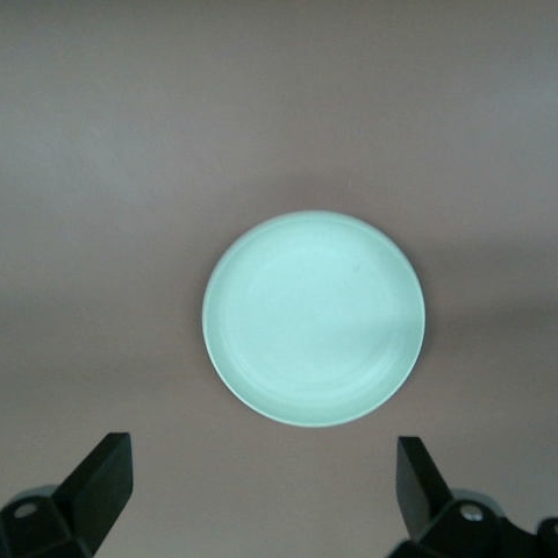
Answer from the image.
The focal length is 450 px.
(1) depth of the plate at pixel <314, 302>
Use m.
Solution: Somewhere near 0.480 m.
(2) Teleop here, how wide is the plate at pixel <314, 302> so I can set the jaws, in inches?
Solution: 9.1 in wide.
